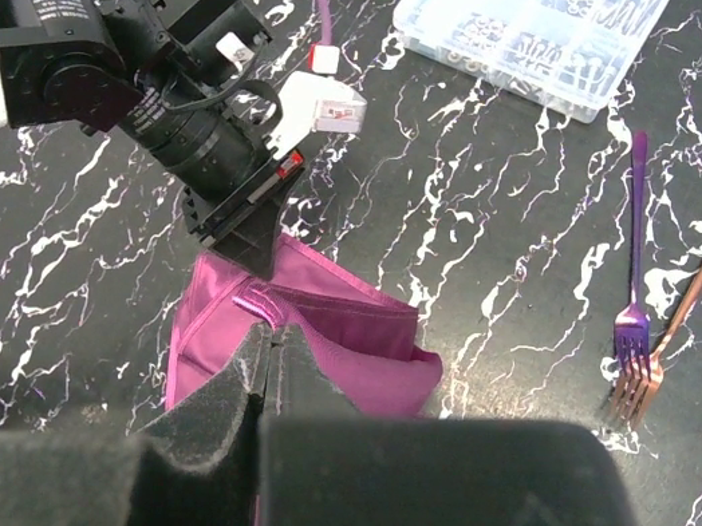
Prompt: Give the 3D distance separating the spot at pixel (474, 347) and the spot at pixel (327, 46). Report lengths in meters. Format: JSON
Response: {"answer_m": 0.260}

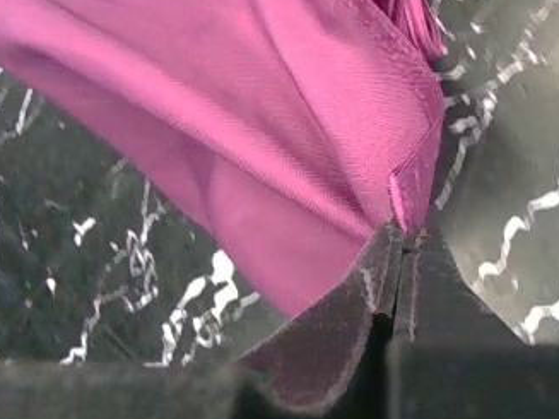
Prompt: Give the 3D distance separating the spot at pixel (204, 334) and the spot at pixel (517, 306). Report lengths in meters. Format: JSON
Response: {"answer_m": 0.154}

